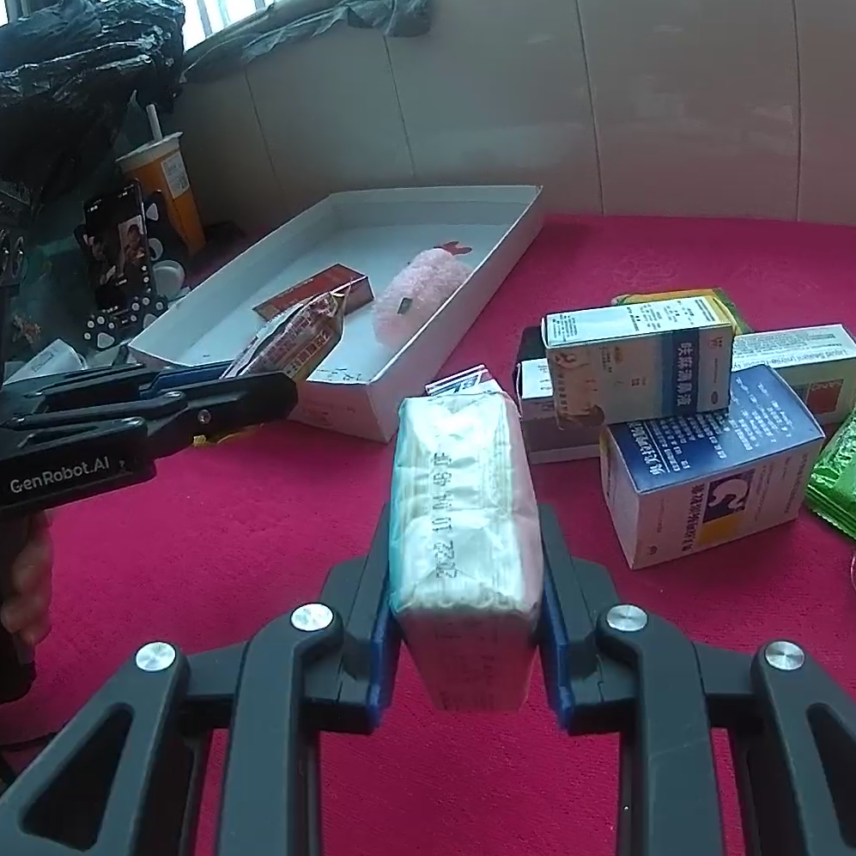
1. what is distance of the tissue pack to the camera
[cm] Round it. Return JSON.
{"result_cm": 9}
